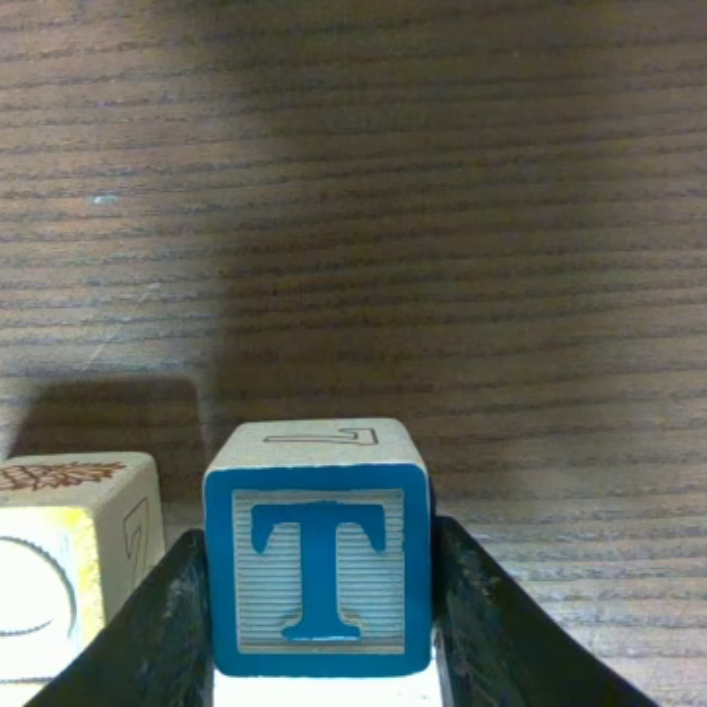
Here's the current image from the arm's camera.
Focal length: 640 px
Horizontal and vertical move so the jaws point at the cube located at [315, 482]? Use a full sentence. The gripper is lined up with the cube located at [315, 482] once it moves 1 millimeter to the right and 22 millimeters up.
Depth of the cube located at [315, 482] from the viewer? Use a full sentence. The cube located at [315, 482] lies at roughly 82 millimeters from the camera.
